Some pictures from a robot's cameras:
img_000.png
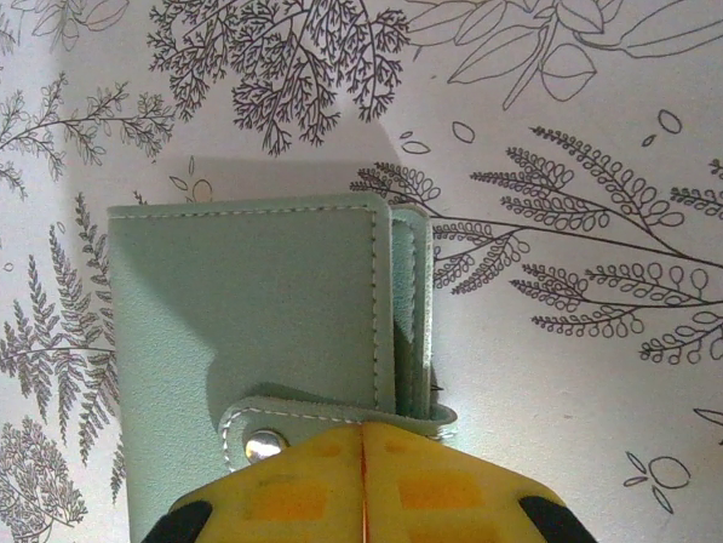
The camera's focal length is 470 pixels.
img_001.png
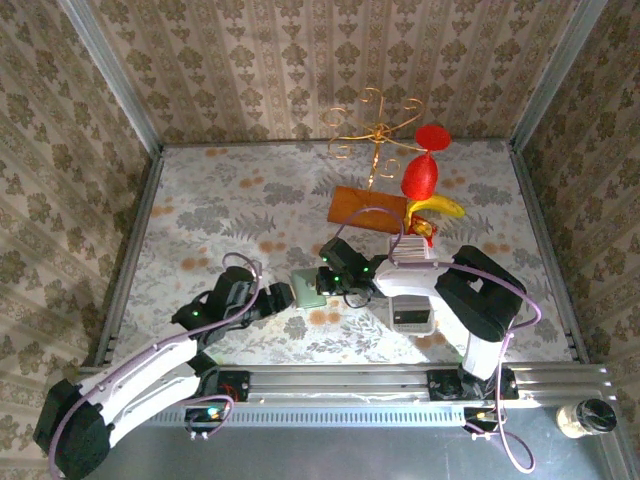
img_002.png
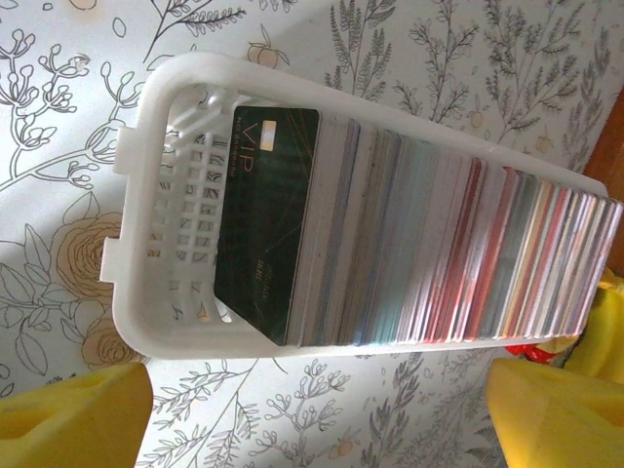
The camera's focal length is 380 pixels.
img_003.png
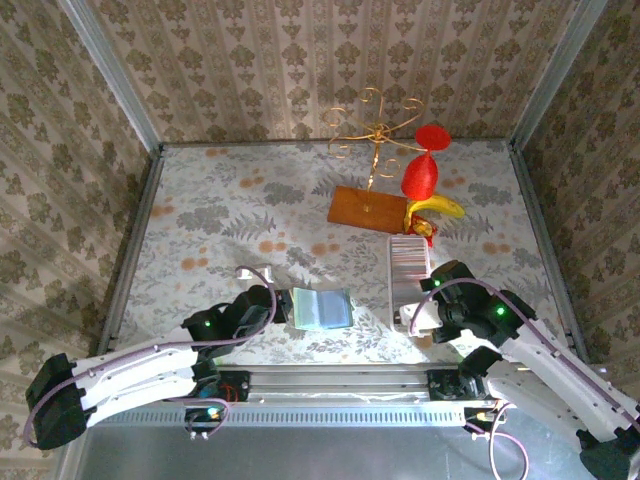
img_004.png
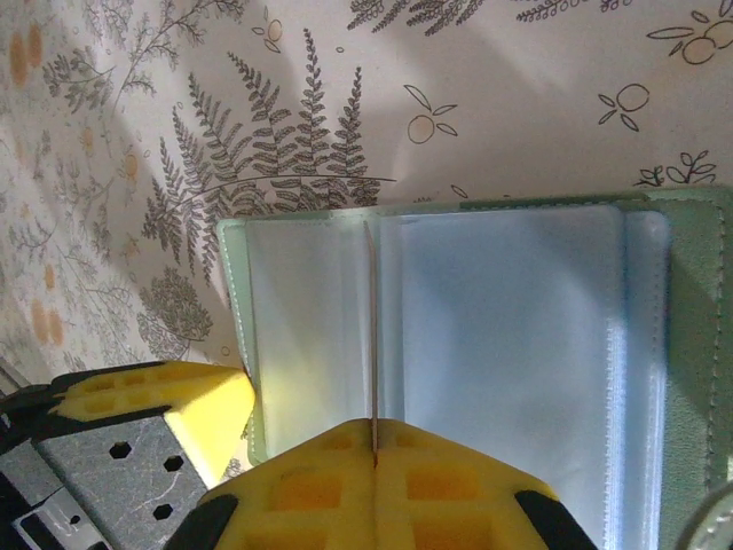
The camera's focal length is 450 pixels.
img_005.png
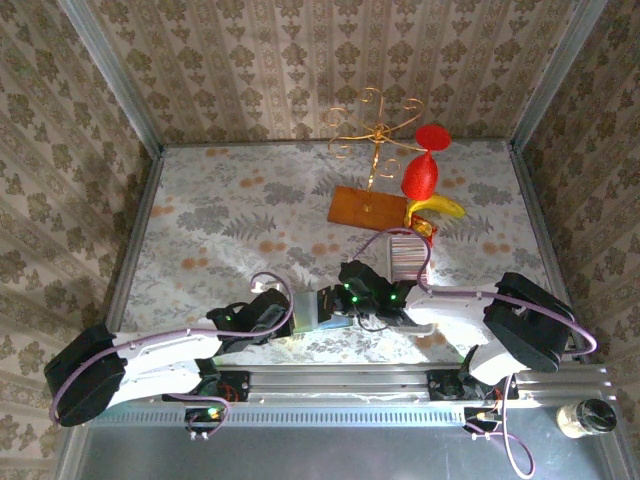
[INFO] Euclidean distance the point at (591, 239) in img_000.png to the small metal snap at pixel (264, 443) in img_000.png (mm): 74
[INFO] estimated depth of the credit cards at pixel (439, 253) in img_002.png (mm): 160
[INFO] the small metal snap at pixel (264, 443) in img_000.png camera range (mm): 96
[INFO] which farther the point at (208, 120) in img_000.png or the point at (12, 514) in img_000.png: point at (12, 514) in img_000.png
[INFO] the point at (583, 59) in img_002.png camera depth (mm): 254
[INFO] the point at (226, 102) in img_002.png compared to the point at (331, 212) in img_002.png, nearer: point at (331, 212) in img_002.png
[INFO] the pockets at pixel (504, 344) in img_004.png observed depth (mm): 104
